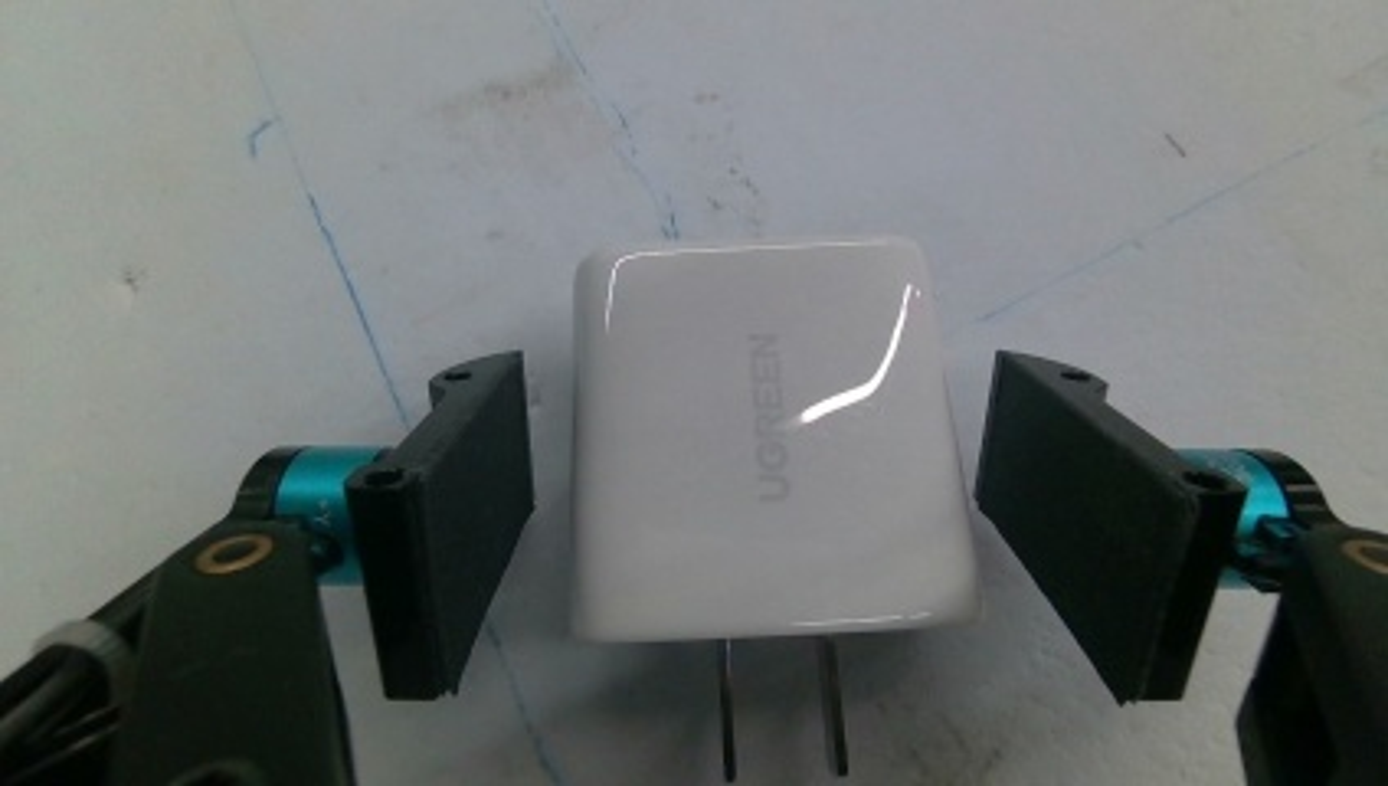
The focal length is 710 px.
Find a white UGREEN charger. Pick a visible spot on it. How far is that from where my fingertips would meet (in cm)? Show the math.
Where the fingertips would meet: pixel (759, 432), depth ≈ 11.2 cm
White UGREEN charger: pixel (761, 450), depth ≈ 8.4 cm
Ahead = object depth − fingertip depth = 8.4 − 11.2 = -2.8 cm
Right of the fingertips ≈ -0.2 cm
Down from the fingertips ≈ 0.0 cm
Total distance = √(ahead² + right² + down²) = √((-2.8)² + (-0.2)² + 0.0²) = 2.8 cm
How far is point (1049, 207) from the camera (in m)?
0.126
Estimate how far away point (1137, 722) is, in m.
0.098
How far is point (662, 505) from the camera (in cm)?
8.2
